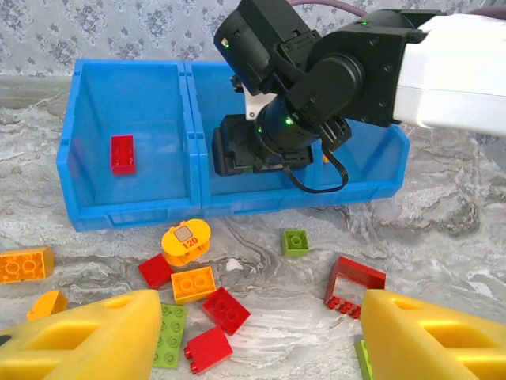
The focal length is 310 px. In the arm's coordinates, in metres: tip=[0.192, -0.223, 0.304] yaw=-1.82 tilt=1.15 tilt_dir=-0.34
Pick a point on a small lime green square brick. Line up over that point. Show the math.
Small lime green square brick: at (296, 245)
Spot straight below the gripper: below the image
Offset right in the image ≈ 0.100 m
Offset up in the image ≈ 0.180 m
Image right, in the arm's axes = (cos(yaw), sin(yaw)) = (cos(-1.82), sin(-1.82)) = (-0.247, -0.969)
Image up, in the arm's axes = (-sin(yaw), cos(yaw)) = (0.969, -0.247)
Move = offset right · image right + offset up · image up = 0.100 · (-0.247, -0.969) + 0.180 · (0.969, -0.247) = (0.150, -0.141) m
Goal = tip + move = (0.192, -0.223) + (0.150, -0.141) = (0.342, -0.364) m
Distance to move = √(0.150² + (-0.141)²) = 0.206 m
Lined up before the move (within 0.02 m)? 0.206 ≥ 0.02, so no
